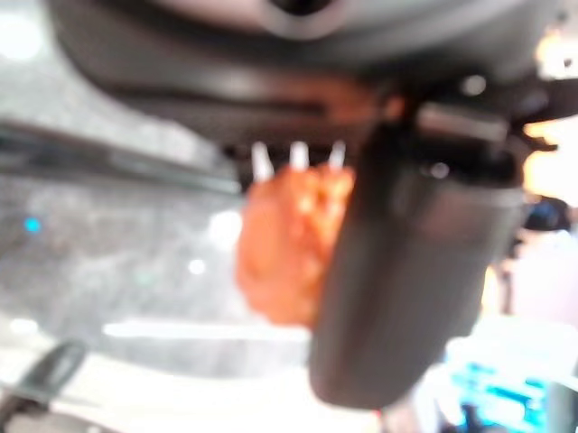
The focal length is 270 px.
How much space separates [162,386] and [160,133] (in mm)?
241

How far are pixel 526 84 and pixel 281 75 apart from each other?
0.046m

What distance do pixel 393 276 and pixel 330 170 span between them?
0.076 metres

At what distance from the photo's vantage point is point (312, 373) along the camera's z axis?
3.68 inches

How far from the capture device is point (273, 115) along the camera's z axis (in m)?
0.060

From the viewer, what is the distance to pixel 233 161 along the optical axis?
0.415 feet

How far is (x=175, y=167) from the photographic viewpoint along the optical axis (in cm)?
27.9

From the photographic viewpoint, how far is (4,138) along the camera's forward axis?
181 millimetres

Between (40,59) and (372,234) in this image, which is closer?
(372,234)

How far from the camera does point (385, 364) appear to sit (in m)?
0.078

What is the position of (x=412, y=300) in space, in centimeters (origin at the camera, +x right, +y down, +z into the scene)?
(2.5, 1.7, 6.3)

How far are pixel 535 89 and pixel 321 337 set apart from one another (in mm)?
78

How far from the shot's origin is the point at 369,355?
0.252ft

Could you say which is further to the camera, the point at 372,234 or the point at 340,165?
the point at 340,165

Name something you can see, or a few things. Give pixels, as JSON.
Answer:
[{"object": "pineapple", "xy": [284, 244]}]

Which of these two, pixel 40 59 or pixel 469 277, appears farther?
pixel 40 59

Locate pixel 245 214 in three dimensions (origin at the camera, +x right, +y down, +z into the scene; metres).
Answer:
(-0.029, -0.006, 0.138)

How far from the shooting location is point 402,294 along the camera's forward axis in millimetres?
63
